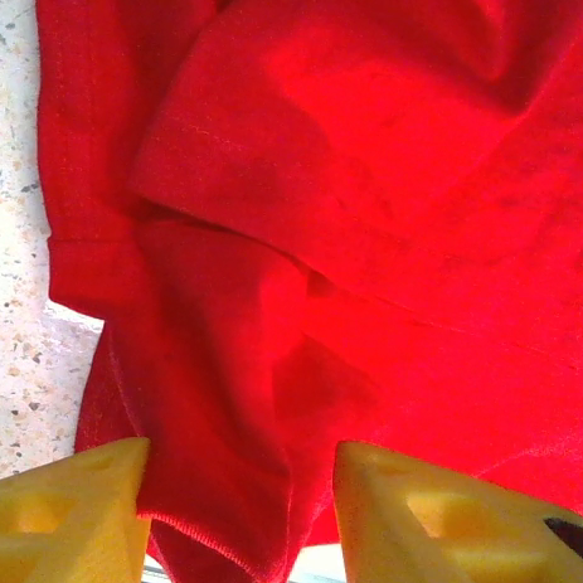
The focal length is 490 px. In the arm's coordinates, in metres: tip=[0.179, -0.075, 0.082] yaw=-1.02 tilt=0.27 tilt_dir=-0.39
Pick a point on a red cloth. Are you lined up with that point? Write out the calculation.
Red cloth: at (344, 208)
Where the gripper would land: (226, 415)
Gap right in the picture ≈ 0.044 m
Gap up in the picture ≈ 0.039 m
Picture right, in the arm's axes = (cos(yaw), sin(yaw)) = (cos(-1.02), sin(-1.02)) = (0.523, -0.852)
Picture up, in the arm's axes = (-sin(yaw), cos(yaw)) = (0.852, 0.523)
Move = gap right × picture right + gap up × picture up = 0.044 × (0.523, -0.852) + 0.039 × (0.852, 0.523) = (0.056, -0.017) m
Goal = tip + move = (0.179, -0.075) + (0.056, -0.017) = (0.235, -0.092) m
Length of the move = √(0.056² + (-0.017)²) = 0.059 m
Lined up (within 0.02 m)? 0.059 ≥ 0.02, so no
